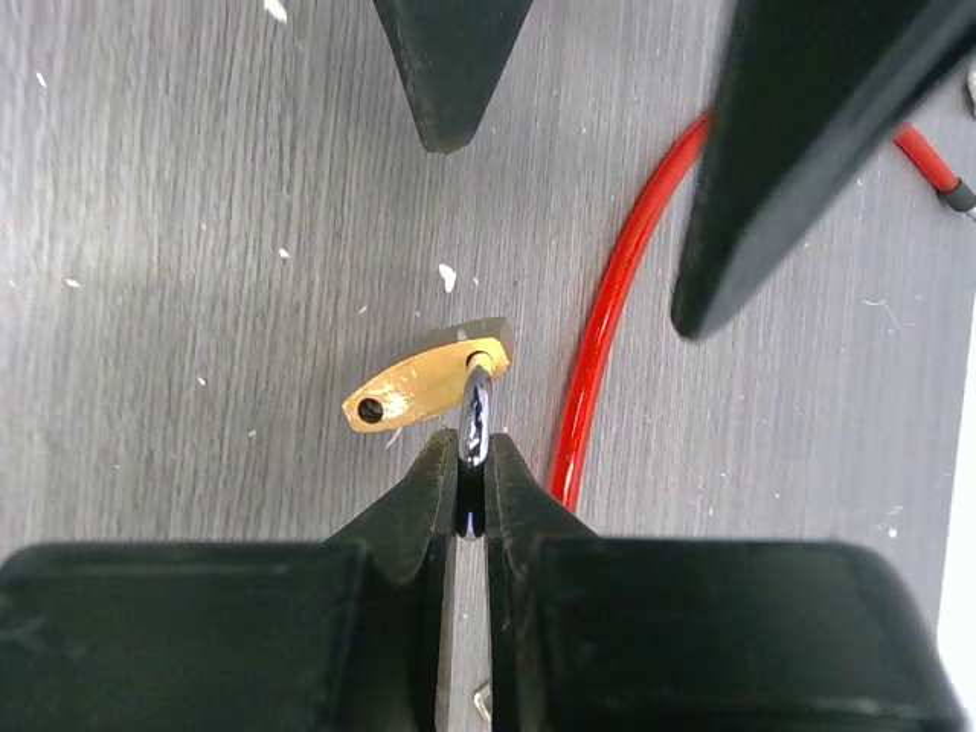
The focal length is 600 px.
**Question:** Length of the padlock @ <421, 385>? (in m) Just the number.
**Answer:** 0.052

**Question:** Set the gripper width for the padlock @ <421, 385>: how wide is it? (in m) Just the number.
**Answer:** 0.018

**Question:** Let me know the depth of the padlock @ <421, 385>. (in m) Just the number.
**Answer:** 0.160

